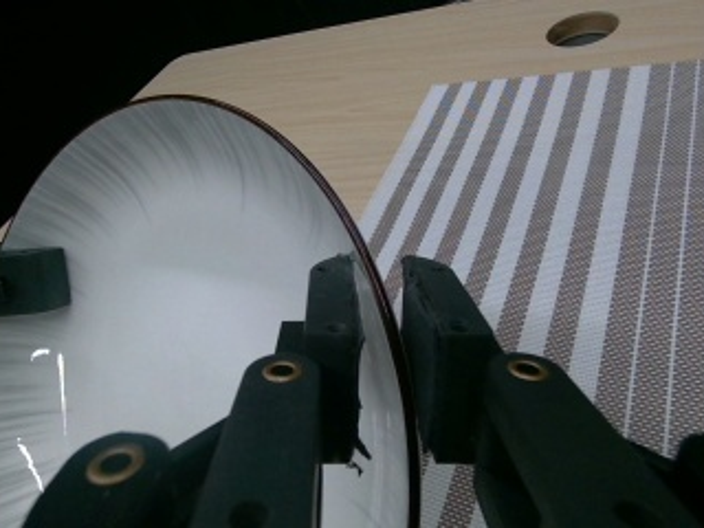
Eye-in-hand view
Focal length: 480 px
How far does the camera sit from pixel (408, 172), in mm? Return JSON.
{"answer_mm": 330}

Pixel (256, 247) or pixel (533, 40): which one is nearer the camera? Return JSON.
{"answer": "pixel (256, 247)"}

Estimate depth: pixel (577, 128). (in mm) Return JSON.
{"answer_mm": 299}

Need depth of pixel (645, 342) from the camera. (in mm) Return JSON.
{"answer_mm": 203}

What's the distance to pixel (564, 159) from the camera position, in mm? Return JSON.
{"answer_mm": 286}

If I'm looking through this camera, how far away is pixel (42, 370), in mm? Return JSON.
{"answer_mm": 173}

